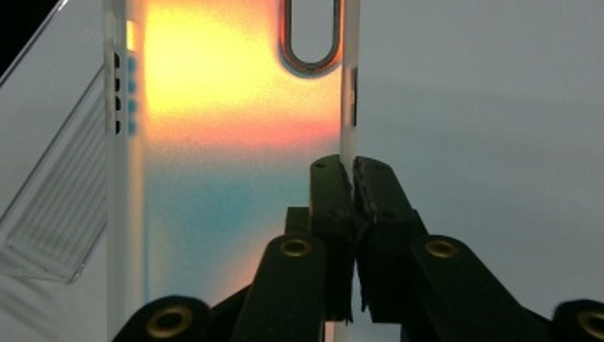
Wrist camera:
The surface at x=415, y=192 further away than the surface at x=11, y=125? No
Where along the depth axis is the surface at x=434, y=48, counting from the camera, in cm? 27.0cm
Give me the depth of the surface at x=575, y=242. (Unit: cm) 19.5cm
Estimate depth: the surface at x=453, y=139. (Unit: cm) 23.8cm
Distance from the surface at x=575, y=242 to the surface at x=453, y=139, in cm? 8.6cm
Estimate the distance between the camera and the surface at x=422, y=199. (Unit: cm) 23.0cm
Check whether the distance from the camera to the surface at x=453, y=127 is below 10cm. No
